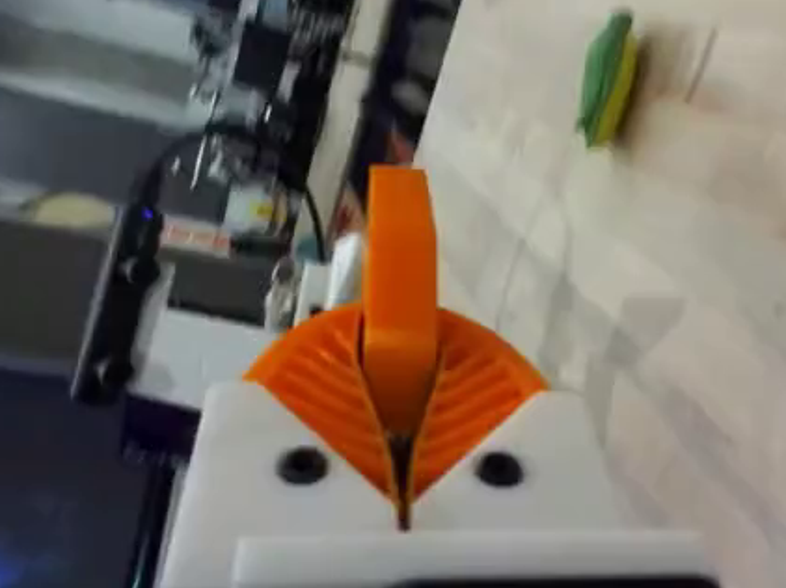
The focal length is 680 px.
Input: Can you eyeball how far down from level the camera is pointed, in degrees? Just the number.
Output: 16
